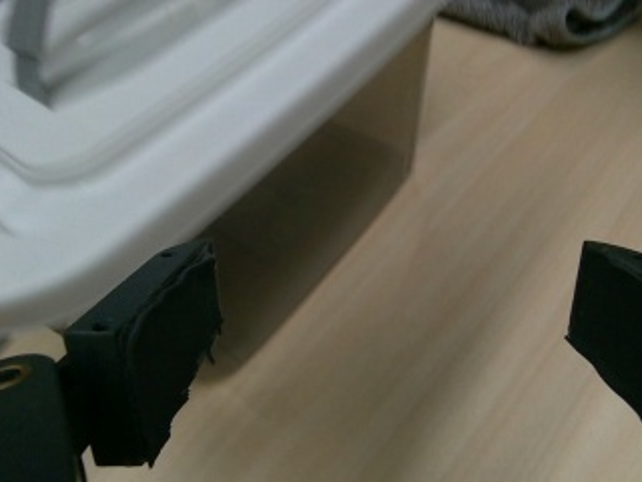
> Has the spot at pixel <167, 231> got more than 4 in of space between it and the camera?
yes
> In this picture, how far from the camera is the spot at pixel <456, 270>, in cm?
23.9
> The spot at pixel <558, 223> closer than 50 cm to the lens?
yes
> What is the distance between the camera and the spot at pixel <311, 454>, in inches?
7.8
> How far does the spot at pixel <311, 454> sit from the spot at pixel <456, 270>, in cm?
12.1
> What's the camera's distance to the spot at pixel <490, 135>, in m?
0.296
